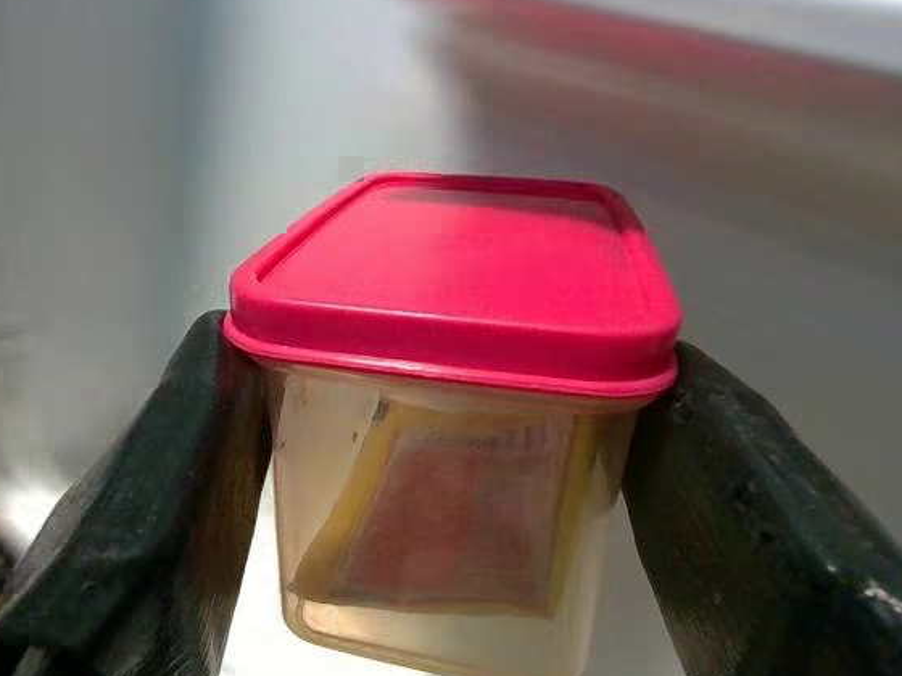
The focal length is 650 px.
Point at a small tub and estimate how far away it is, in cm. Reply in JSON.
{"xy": [463, 335], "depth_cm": 7.4}
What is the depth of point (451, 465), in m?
0.09
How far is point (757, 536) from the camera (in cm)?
6.2
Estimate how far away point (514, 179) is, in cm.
12.9
